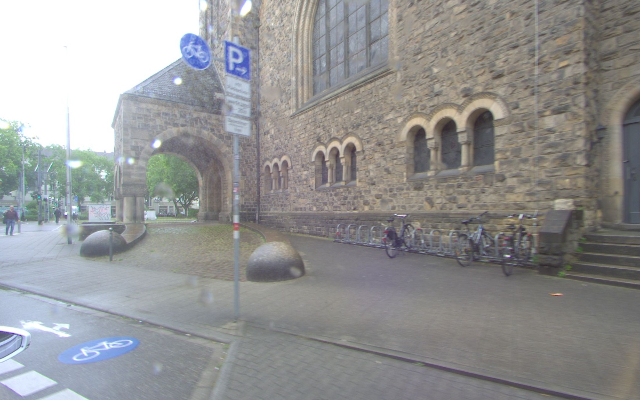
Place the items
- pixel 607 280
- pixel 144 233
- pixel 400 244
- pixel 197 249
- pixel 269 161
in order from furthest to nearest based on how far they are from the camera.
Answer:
pixel 269 161, pixel 144 233, pixel 197 249, pixel 400 244, pixel 607 280

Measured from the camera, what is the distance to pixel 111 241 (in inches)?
375

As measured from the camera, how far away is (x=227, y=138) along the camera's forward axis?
1882 cm

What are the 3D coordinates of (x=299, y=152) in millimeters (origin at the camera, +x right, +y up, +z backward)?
(-1057, 2565, -16173)

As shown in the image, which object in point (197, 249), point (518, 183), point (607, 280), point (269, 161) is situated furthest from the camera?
point (269, 161)

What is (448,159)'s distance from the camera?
984 cm

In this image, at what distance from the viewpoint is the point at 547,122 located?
7362 millimetres

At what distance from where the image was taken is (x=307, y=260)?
8.84 m

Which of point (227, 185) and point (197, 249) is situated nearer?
point (197, 249)

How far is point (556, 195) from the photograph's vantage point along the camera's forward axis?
7.20 metres

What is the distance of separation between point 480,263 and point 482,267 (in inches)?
19.4

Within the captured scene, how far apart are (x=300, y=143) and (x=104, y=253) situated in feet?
30.2

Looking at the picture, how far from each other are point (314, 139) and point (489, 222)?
28.8 ft

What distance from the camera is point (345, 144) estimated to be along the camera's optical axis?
13197 mm

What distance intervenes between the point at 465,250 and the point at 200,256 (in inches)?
284

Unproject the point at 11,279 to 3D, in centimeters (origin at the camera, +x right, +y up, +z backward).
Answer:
(-709, -161, -751)

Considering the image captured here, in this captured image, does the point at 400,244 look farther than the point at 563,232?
Yes

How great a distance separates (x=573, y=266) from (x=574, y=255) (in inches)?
11.2

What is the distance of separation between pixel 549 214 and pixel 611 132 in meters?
2.64

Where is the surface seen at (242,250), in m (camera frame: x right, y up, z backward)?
(-2.53, -1.38, -10.61)

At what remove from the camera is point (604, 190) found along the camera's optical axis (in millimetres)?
7337

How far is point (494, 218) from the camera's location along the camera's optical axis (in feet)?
26.9

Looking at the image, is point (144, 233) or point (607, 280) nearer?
point (607, 280)
